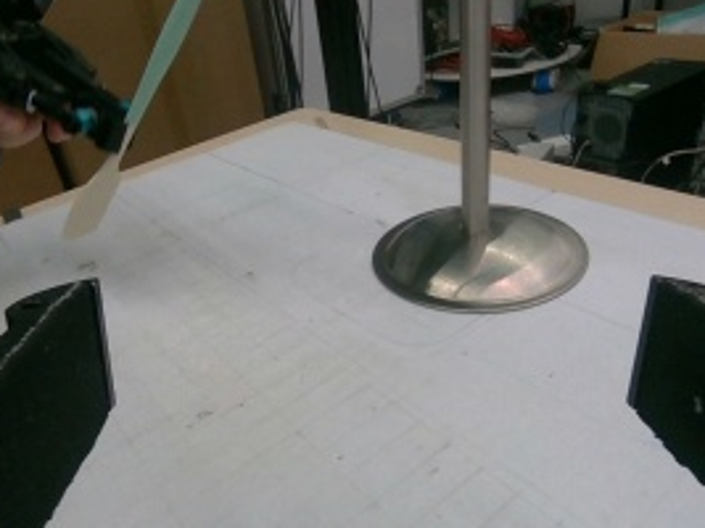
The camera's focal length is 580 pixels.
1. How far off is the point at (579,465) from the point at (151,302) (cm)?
Around 29.9cm.
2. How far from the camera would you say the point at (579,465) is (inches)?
Around 10.0in.
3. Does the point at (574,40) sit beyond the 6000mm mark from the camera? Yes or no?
No.
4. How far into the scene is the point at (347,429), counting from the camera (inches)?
Around 11.2in.
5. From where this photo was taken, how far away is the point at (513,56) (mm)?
Around 3030mm.
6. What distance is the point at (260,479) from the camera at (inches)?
Around 10.4in.
